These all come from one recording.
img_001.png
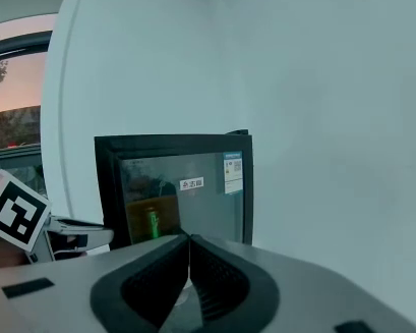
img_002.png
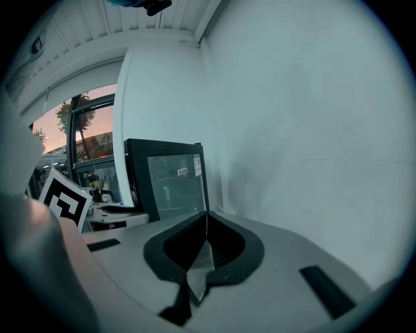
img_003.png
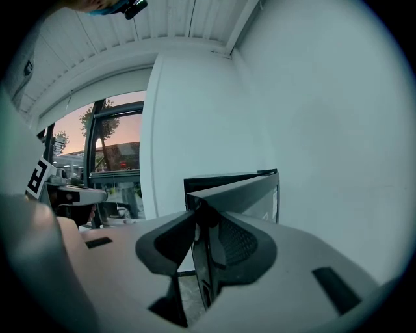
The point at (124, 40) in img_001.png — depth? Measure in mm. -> 620 millimeters or so.
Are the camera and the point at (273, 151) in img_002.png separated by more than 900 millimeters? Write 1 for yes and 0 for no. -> 0
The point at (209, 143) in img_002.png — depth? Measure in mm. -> Its depth is about 1027 millimeters.
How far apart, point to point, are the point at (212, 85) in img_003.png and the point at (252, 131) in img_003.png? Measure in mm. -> Approximately 625 millimeters.
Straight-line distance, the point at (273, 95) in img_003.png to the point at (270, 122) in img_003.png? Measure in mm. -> The distance is about 241 millimeters.
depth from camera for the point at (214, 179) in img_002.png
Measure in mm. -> 1064 millimeters.
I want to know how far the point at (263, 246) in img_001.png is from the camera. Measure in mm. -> It's 832 millimeters away.
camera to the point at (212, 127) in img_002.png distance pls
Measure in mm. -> Maybe 1002 millimeters.
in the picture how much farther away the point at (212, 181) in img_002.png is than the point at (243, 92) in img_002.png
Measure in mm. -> Roughly 442 millimeters.
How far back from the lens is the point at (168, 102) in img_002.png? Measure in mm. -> It's 860 millimeters away.
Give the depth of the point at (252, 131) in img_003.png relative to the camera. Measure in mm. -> Depth: 876 millimeters.
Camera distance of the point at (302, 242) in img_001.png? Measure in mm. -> It's 659 millimeters away.
